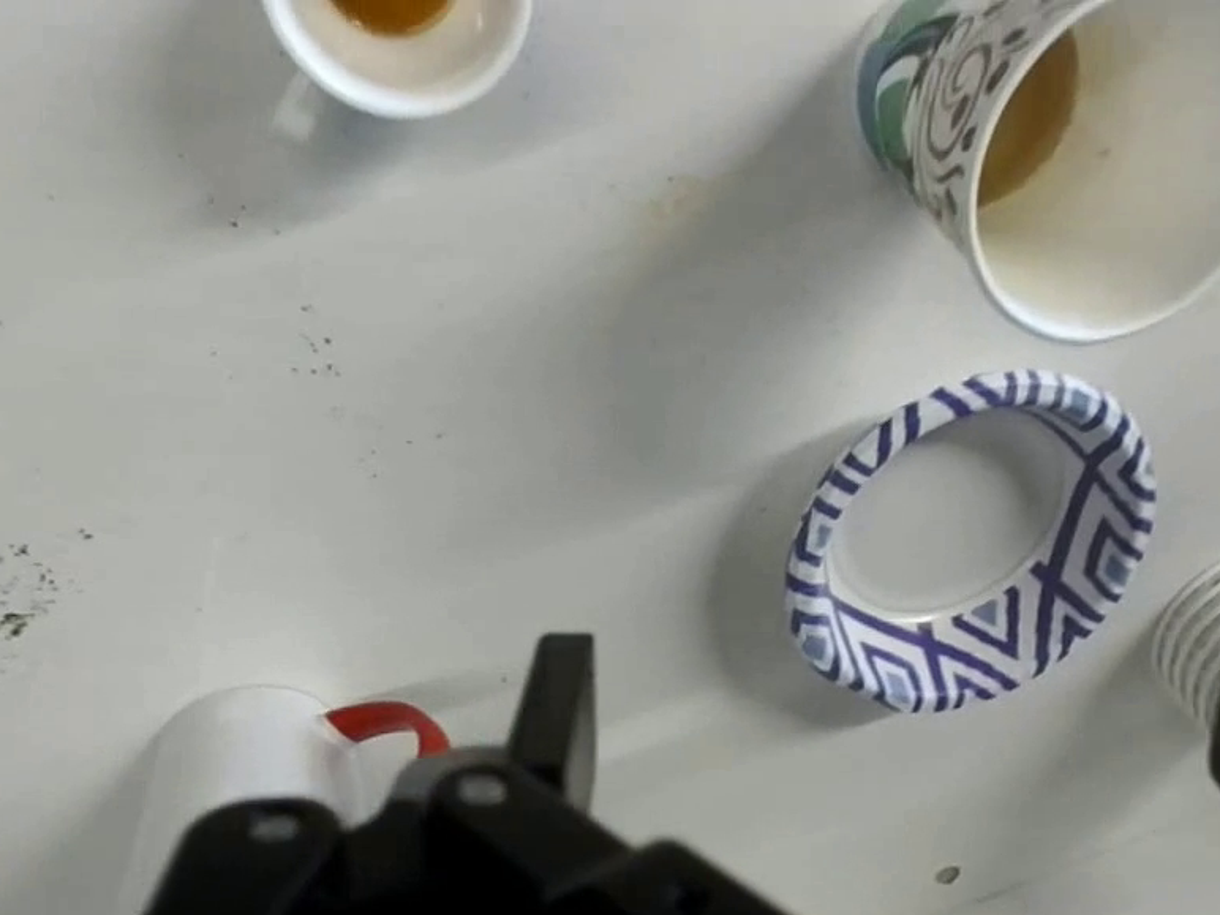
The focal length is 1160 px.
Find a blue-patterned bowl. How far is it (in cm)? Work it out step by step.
Pixel: (1094, 553)
Opposite edges: (815, 671), (1125, 410)
Apparent span = √((1125 − 815)² + (671 − 410)²) = 405 px
Real span ≈ 14.9 cm
Distance from the camera = focal length × real span / apparent span = 1160 × 14.9 / 405 = 42.7 cm
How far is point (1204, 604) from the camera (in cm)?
52.4
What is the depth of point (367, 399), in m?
0.382
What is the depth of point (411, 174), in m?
0.348
